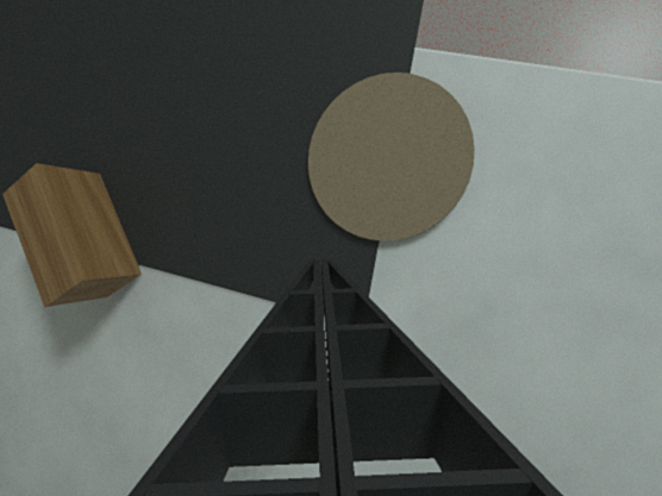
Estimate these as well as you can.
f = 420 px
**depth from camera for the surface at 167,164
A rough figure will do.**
31 centimeters

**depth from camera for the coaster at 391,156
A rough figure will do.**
25 centimeters

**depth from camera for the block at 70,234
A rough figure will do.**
28 centimeters

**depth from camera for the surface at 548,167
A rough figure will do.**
22 centimeters

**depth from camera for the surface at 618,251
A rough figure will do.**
21 centimeters

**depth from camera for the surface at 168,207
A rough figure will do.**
31 centimeters

